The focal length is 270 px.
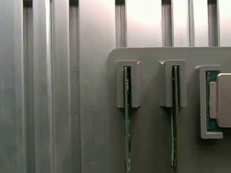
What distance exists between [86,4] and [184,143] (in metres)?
0.14

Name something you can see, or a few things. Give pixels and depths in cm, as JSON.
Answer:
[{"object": "bench", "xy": [6, 102], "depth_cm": 23.2}, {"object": "ram", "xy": [127, 136], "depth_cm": 19.5}]

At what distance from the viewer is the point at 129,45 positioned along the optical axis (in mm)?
229

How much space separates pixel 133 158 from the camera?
0.709ft

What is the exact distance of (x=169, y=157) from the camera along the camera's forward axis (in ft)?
0.70

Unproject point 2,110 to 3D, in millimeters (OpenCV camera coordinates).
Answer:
(-96, 20, 232)

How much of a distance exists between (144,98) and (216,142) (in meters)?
0.07

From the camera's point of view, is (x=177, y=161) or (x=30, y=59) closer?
(x=177, y=161)

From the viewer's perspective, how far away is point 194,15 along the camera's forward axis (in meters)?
0.23

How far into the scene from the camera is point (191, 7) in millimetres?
230

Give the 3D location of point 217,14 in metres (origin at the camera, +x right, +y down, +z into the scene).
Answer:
(0.089, -0.063, 0.228)

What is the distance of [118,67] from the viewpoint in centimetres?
20.1

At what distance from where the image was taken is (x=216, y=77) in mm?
205

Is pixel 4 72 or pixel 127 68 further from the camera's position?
pixel 4 72

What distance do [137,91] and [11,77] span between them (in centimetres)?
10.9

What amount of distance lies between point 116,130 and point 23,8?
133 mm

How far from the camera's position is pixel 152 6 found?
23.1 centimetres
